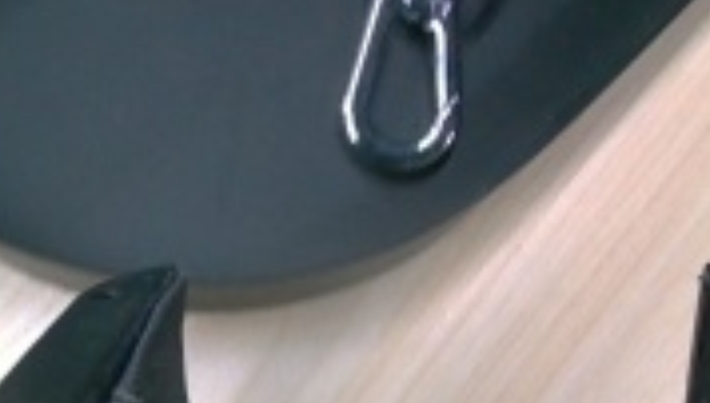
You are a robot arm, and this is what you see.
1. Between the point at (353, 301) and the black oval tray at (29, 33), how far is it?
Somewhere around 8.1 cm.
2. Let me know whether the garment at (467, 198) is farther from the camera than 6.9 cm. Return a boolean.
I can't see the garment here.
